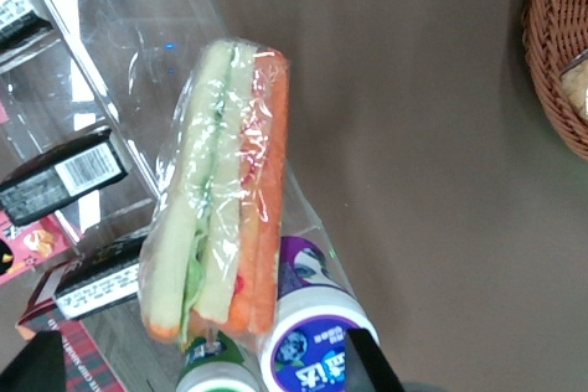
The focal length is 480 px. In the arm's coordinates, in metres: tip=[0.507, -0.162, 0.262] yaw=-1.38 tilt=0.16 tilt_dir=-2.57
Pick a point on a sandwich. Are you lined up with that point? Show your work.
Sandwich: pixel (215, 194)
Going straight down, the gripper lands at: (209, 303)
Offset right in the picture ≈ 0.004 m
Offset up in the picture ≈ 0.032 m
Picture right, in the arm's axes = (cos(yaw), sin(yaw)) = (cos(-1.38), sin(-1.38)) = (0.190, -0.982)
Picture up, in the arm's axes = (-sin(yaw), cos(yaw)) = (0.982, 0.190)
Move = offset right × picture right + offset up × picture up = 0.004 × (0.190, -0.982) + 0.032 × (0.982, 0.190) = (0.032, 0.002) m
Target = tip + move = (0.507, -0.162) + (0.032, 0.002) = (0.539, -0.160) m
Length of the move = √(0.032² + 0.002²) = 0.032 m
Lined up (within 0.02 m)? 0.032 ≥ 0.02, so no
